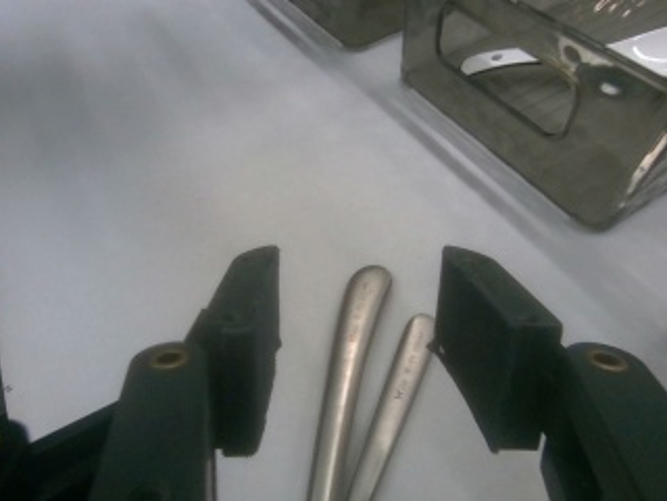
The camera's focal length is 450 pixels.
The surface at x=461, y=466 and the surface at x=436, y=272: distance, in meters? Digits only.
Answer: 0.078
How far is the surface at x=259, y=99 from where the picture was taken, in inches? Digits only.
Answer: 11.0
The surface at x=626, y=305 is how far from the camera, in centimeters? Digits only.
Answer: 18.7
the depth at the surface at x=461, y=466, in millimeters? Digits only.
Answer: 156
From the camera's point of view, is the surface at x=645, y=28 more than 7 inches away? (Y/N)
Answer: Y
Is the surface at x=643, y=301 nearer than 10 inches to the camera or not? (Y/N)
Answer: Y
